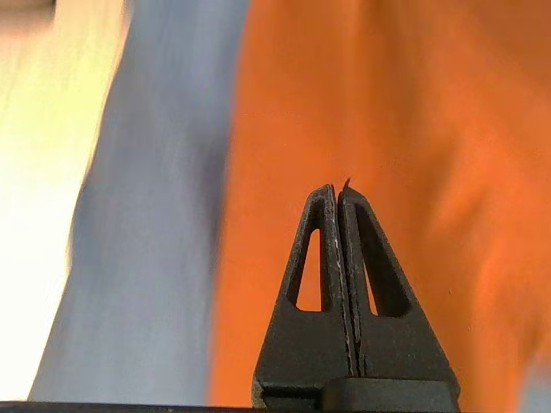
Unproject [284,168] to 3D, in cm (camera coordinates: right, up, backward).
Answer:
(0.7, 2.6, -25.5)

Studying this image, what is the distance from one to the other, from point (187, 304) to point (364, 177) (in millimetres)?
151

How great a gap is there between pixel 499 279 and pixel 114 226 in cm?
26.8

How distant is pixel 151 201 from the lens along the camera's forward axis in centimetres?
26.6

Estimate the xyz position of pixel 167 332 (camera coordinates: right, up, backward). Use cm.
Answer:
(-7.5, -8.9, -26.7)

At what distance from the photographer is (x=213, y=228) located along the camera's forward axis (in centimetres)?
26.4

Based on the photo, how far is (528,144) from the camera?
25.0 centimetres

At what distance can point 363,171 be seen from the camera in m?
0.246

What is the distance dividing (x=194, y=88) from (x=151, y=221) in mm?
99

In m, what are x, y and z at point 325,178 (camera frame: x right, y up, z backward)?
(0.034, 0.019, -0.248)

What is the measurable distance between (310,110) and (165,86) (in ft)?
0.345

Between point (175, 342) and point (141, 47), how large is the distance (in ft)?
0.699

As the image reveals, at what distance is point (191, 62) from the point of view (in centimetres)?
27.6

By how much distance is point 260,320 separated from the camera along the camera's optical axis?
25.6cm

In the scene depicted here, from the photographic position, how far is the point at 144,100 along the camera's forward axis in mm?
270

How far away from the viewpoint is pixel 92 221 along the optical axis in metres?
0.274

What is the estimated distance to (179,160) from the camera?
10.43 inches

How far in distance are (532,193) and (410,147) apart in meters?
0.097
